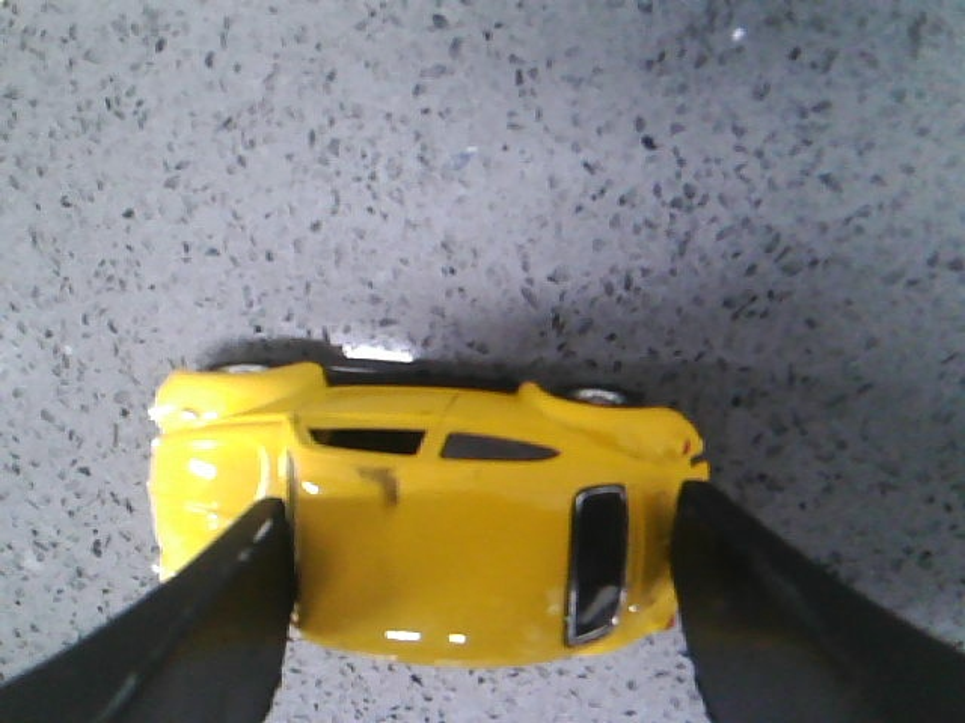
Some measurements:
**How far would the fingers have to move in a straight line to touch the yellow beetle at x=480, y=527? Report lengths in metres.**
About 0.011 m.

